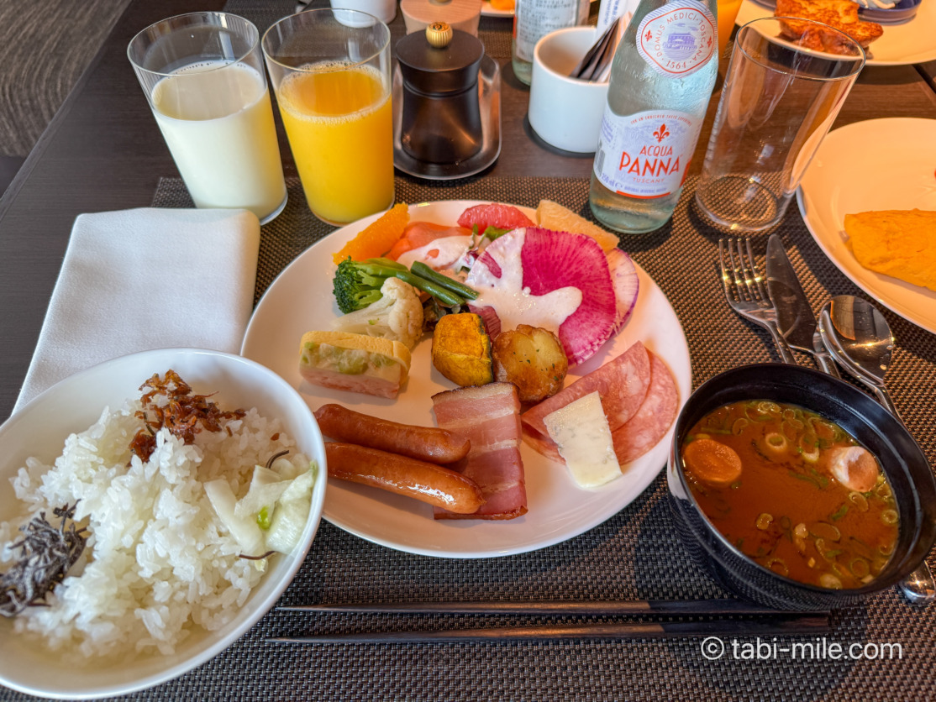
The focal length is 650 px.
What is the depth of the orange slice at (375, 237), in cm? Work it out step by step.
Opposite edges: (334, 263), (408, 206)
Actual span ≈ 6.0 cm
Apparent span = √((408 - 334)² + (263 - 206)²) = 93 px
Depth = focal length · actual span / apparent span = 650 · 6.0 / 93 = 41.9 cm
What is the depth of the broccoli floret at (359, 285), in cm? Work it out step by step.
Opposite edges: (335, 275), (393, 275)
Actual span ≈ 3.5 cm
Apparent span = 393 - 335 = 58 px
Depth = focal length · actual span / apparent span = 650 · 3.5 / 58 = 39.2 cm
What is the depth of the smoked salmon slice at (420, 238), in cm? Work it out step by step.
Opposite edges: (385, 256), (466, 228)
Actual span ≈ 5.7 cm
Apparent span = √((466 - 385)² + (256 - 228)²) = 86 px
Depth = focal length · actual span / apparent span = 650 · 5.7 / 86 = 43.1 cm
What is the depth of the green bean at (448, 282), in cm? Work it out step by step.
Opposite edges: (412, 265), (476, 297)
Actual span ≈ 4.4 cm
Apparent span = √((476 - 412)² + (297 - 265)²) = 72 px
Depth = focal length · actual span / apparent span = 650 · 4.4 / 72 = 39.7 cm
